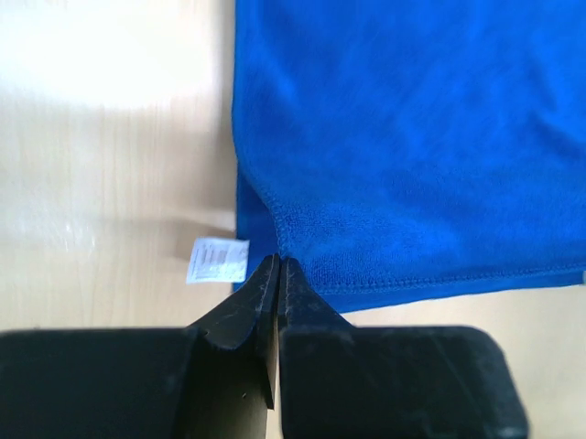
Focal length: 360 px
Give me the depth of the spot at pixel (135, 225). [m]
0.182

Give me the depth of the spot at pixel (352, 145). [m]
0.206

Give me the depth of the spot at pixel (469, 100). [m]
0.222

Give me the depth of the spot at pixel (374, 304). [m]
0.241

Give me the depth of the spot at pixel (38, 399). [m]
0.030

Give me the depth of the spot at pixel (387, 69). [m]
0.200

